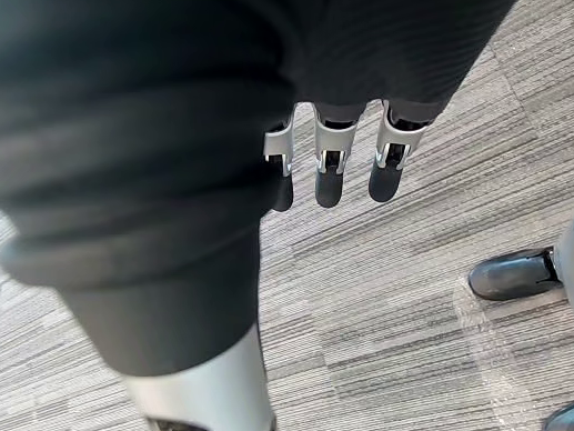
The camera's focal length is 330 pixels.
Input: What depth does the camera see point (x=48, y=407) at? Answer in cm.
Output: about 106.6 centimetres
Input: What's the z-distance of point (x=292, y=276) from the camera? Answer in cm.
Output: about 69.3 centimetres
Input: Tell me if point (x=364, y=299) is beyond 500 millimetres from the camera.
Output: yes
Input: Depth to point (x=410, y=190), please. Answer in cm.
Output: about 60.4 centimetres
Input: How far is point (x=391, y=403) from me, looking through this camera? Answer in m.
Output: about 0.566 metres
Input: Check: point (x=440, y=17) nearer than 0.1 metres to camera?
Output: yes
